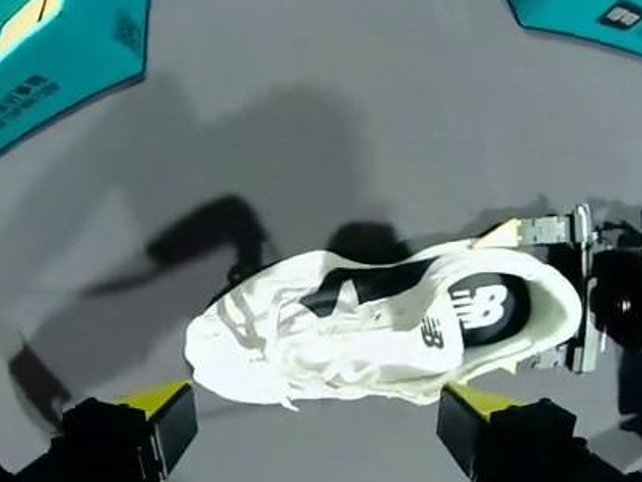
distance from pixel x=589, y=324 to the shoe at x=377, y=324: 6.8 in
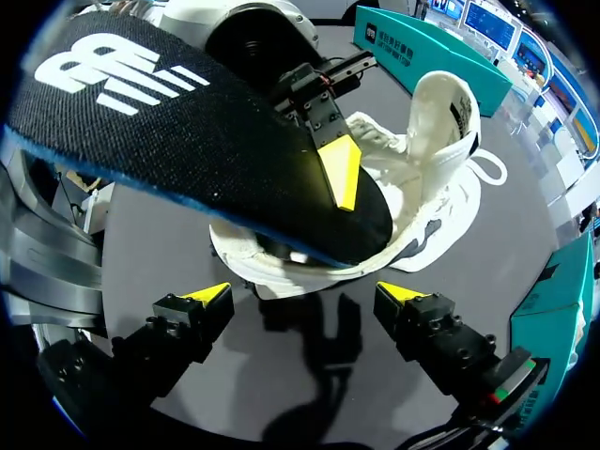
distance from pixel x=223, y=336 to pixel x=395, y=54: 22.1 in
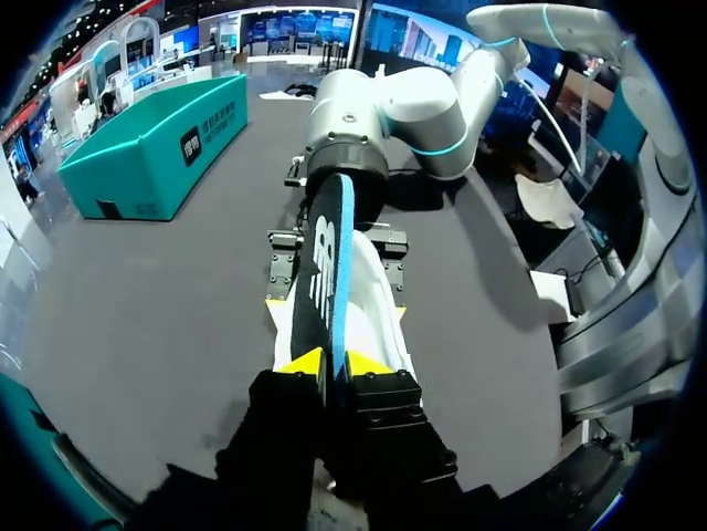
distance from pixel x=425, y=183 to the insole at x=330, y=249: 14.7 in
